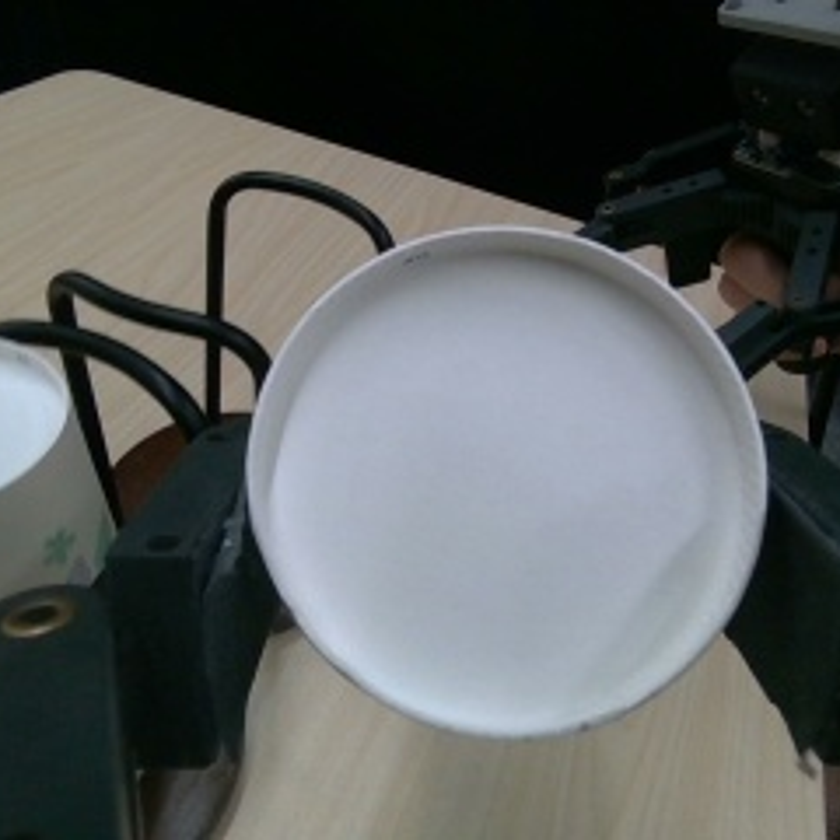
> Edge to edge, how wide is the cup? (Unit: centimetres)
5.3
